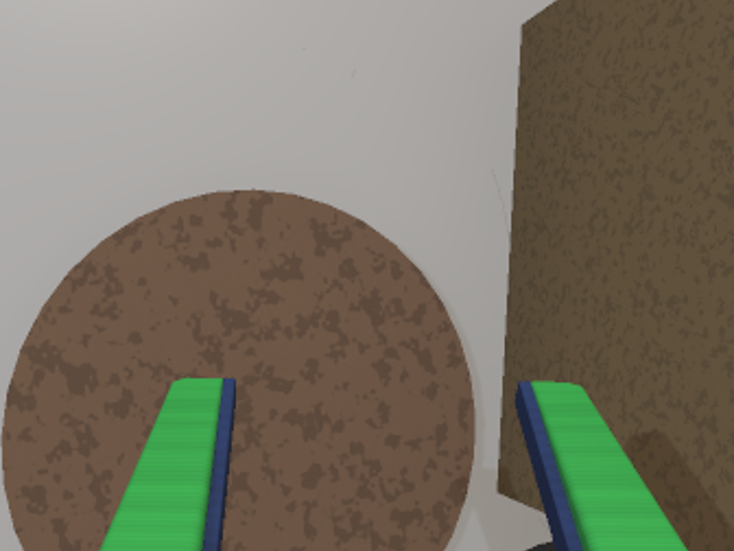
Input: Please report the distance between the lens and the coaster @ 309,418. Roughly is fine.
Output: 7 inches
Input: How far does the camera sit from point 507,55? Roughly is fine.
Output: 8 inches
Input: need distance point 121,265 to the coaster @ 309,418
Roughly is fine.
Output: 2 inches
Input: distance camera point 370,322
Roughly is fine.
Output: 7 inches
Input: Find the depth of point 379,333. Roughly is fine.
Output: 7 inches
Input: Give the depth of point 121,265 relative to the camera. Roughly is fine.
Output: 7 inches
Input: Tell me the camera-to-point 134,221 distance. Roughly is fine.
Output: 7 inches
